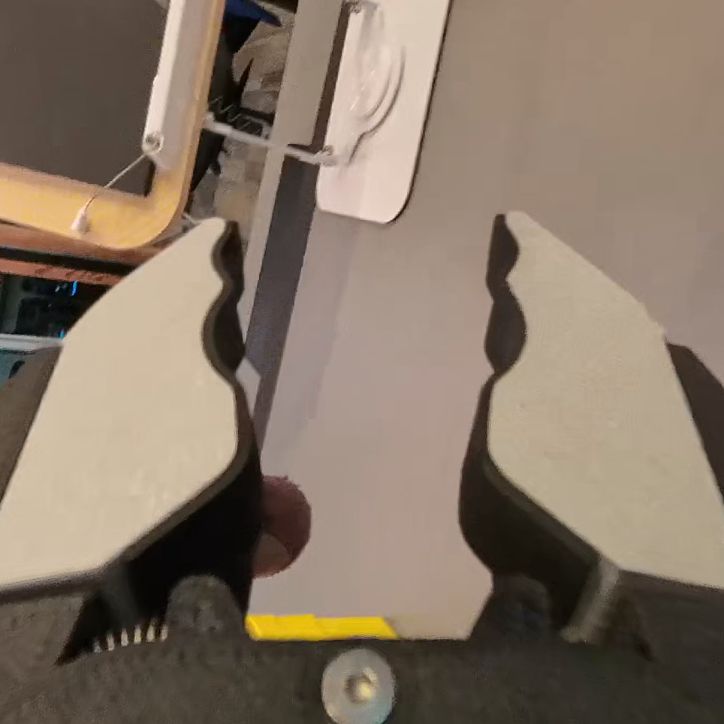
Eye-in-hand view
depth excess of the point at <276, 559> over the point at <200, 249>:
2.4 cm
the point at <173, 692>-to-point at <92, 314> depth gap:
4.3 cm
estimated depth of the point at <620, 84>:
27.3 cm
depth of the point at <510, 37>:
34.1 cm
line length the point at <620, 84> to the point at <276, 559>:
26.5 cm
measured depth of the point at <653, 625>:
6.1 cm
